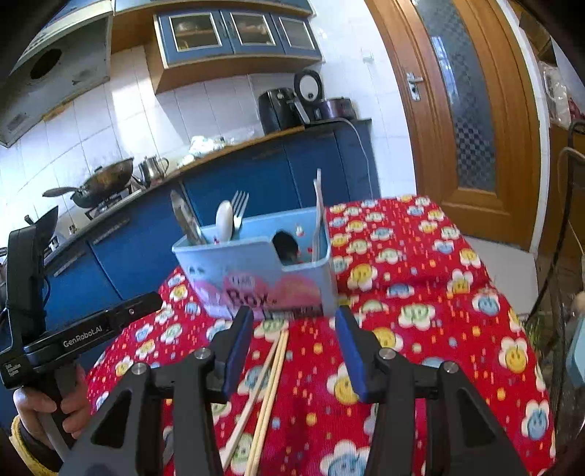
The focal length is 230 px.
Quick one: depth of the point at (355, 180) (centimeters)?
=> Approx. 128.7cm.
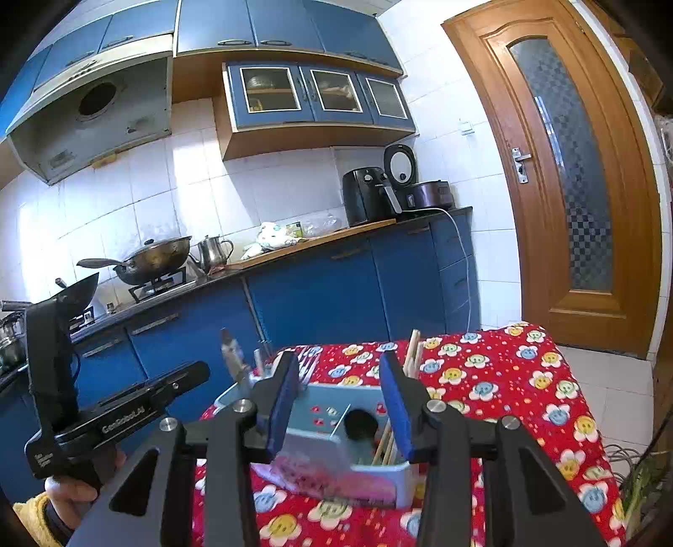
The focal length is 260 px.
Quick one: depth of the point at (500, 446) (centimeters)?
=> Approx. 5.7cm.
